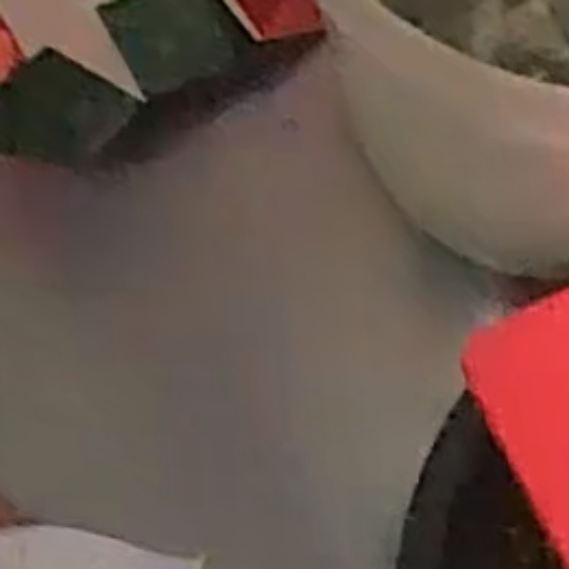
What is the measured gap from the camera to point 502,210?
577 millimetres

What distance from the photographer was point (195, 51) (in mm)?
685

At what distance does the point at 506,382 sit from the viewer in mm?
577

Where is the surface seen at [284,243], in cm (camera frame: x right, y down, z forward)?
(0.0, -2.0, 69.3)

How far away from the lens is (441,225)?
636 millimetres

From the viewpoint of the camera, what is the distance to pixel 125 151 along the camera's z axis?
69.0 cm

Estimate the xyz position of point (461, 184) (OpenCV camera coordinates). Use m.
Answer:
(0.071, -0.040, 0.570)

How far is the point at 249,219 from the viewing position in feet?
2.280

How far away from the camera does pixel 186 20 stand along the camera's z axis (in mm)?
684

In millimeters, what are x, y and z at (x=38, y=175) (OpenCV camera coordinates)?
(-117, -52, 690)

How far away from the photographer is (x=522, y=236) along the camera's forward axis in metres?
0.603

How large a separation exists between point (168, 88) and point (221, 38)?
0.114 feet

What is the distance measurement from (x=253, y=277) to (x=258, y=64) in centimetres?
10.3

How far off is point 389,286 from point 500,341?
11.4cm

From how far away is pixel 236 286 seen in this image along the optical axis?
27.28 inches
